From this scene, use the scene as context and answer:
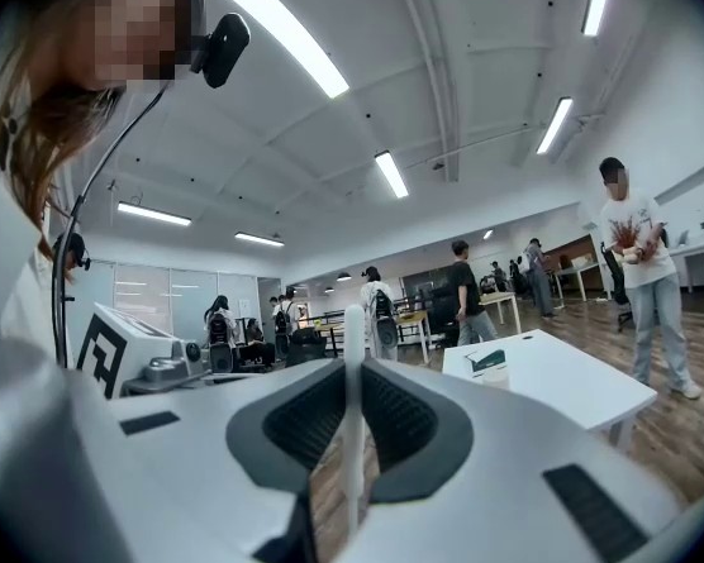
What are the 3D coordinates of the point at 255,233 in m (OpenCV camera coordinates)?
(-2.733, -1.324, 4.928)

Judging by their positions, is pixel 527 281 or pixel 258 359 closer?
pixel 258 359

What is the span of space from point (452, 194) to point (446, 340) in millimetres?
3166

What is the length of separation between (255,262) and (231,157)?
292.2cm

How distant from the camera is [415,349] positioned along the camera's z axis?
375.2 cm

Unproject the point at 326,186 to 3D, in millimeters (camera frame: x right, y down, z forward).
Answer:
(-552, -2009, 3739)

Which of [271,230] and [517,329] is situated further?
[271,230]

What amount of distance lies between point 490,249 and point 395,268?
319.3cm

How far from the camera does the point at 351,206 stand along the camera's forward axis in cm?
475.3

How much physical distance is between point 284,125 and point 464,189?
3.820m

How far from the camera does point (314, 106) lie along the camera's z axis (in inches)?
75.87

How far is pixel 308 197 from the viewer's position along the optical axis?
4043mm

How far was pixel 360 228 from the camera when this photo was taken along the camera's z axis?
4.681 metres

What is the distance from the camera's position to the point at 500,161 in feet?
10.174

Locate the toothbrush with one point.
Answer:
[350, 449]

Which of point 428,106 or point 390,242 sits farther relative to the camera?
point 390,242

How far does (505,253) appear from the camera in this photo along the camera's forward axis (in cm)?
508.7

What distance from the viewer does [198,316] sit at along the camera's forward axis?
133.46 inches
